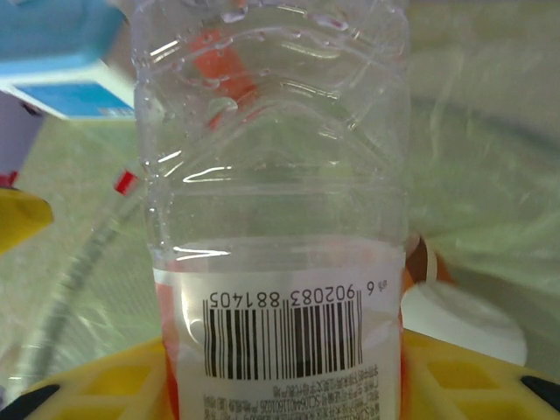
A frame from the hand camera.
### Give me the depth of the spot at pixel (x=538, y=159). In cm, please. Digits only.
36.4

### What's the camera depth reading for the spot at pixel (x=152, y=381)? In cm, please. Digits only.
6.5

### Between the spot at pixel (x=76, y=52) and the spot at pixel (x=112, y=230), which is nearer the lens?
spot at pixel (x=112, y=230)

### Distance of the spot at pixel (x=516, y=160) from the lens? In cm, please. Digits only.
37.1

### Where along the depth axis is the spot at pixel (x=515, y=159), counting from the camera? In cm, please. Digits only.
37.2

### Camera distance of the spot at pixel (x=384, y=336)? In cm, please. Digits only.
6.7

